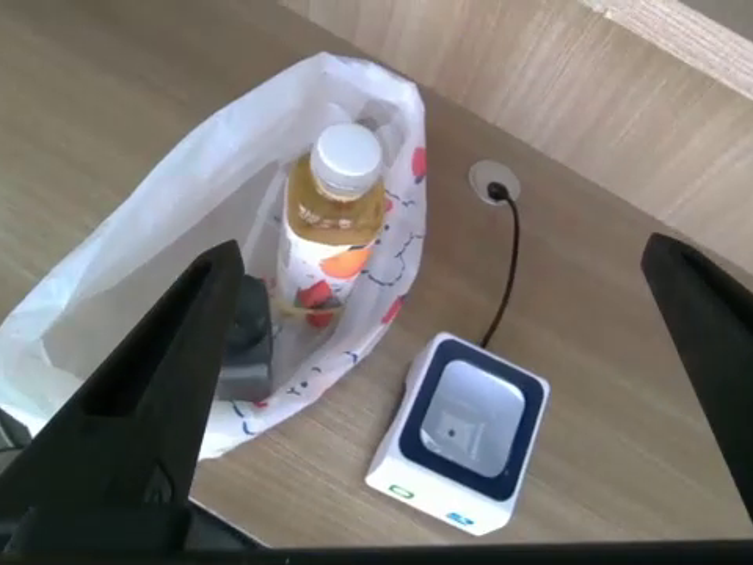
The bottle is roughly 6cm across.
Comparing how far the bottle and the bag are from the camera, the nearer is the bottle.
